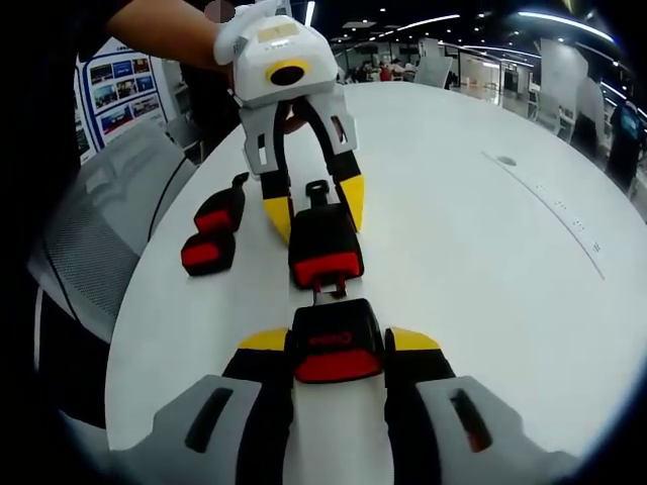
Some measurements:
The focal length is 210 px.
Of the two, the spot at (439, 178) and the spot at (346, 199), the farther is the spot at (439, 178).
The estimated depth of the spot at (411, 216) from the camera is 20.6 cm.
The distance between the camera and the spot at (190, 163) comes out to 43.0 cm.
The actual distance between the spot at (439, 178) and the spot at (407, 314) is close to 20.0 cm.
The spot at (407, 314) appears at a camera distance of 13.6 cm.
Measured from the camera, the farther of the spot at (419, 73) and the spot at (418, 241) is the spot at (419, 73).
